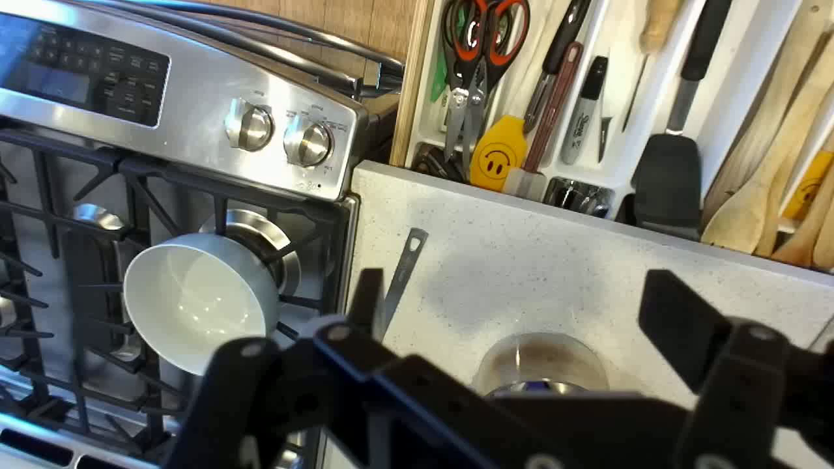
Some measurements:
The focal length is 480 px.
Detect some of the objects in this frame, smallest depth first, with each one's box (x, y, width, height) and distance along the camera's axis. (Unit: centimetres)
- wooden spoon: [702, 0, 131, 224], 49.1 cm
- white drawer organizer: [406, 0, 428, 218], 51.7 cm
- wooden spoon: [771, 134, 63, 134], 53.4 cm
- wooden spoon: [702, 40, 132, 213], 54.4 cm
- clear glass bowl: [472, 333, 136, 62], 54.5 cm
- black spatula: [633, 0, 98, 240], 56.2 cm
- stainless steel stove: [0, 0, 402, 468], 56.7 cm
- gray metal utensil: [372, 228, 56, 112], 57.3 cm
- red handled scissors: [442, 0, 88, 175], 57.6 cm
- white bowl: [123, 233, 157, 142], 61.3 cm

